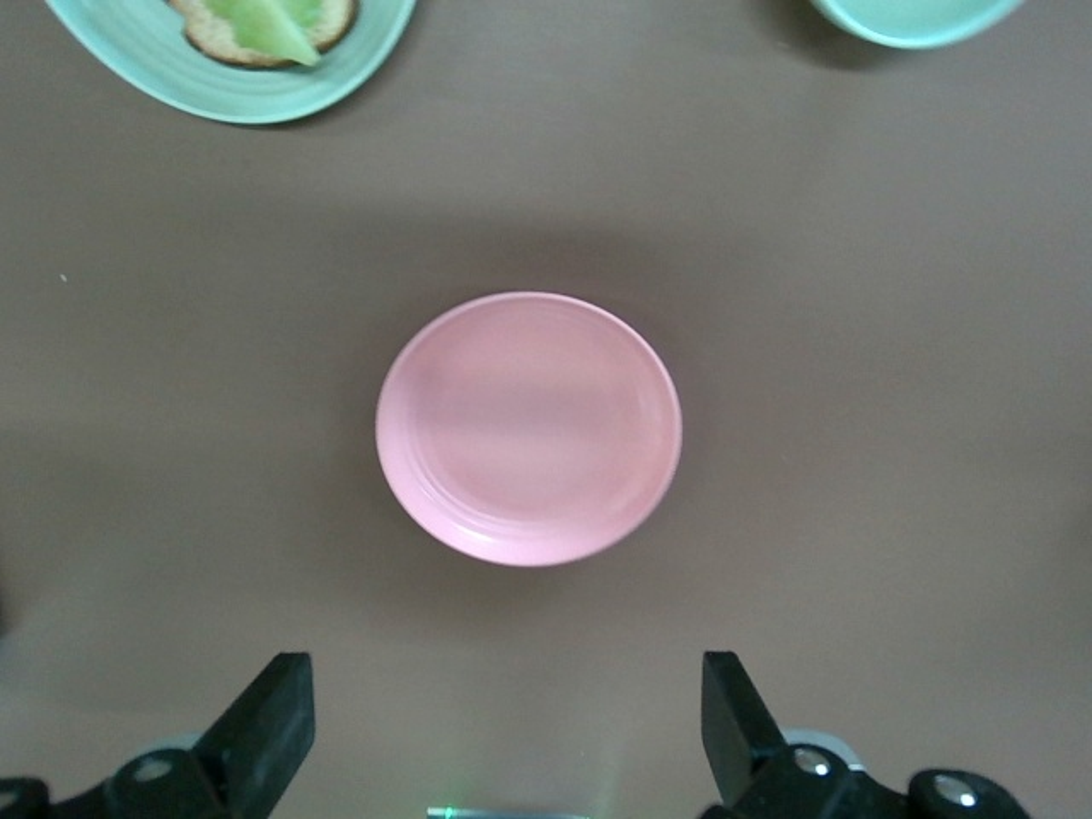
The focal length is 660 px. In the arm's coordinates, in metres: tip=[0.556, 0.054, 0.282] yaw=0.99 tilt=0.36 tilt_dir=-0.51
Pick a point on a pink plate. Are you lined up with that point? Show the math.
Pink plate: at (529, 418)
Where the gripper would land: (519, 321)
Error right in the picture ≈ 0.003 m
Error up in the picture ≈ -0.070 m
Picture right, in the arm's axes = (cos(yaw), sin(yaw)) = (cos(0.99), sin(0.99)) = (0.549, 0.836)
Picture up, in the arm's axes = (-sin(yaw), cos(yaw)) = (-0.836, 0.549)
Move = error right × picture right + error up × picture up = 0.003 × (0.549, 0.836) + (-0.070) × (-0.836, 0.549) = (0.060, -0.036) m
Goal = tip + move = (0.556, 0.054) + (0.060, -0.036) = (0.616, 0.018) m
Distance to move = √(0.060² + (-0.036)²) = 0.070 m
Lined up (within 0.02 m)? 0.070 ≥ 0.02, so no
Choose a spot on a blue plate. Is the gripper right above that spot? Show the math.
Blue plate: at (133, 34)
Where the gripper would land: (519, 321)
Error right in the picture ≈ -0.194 m
Error up in the picture ≈ 0.163 m
Picture right, in the arm's axes = (cos(yaw), sin(yaw)) = (cos(0.99), sin(0.99)) = (0.549, 0.836)
Picture up, in the arm's axes = (-sin(yaw), cos(yaw)) = (-0.836, 0.549)
Move = error right × picture right + error up × picture up = -0.194 × (0.549, 0.836) + 0.163 × (-0.836, 0.549) = (-0.243, -0.073) m
Goal = tip + move = (0.556, 0.054) + (-0.243, -0.073) = (0.313, -0.019) m
Distance to move = √((-0.243)² + (-0.073)²) = 0.254 m
Lined up (within 0.02 m)? 0.254 ≥ 0.02, so no
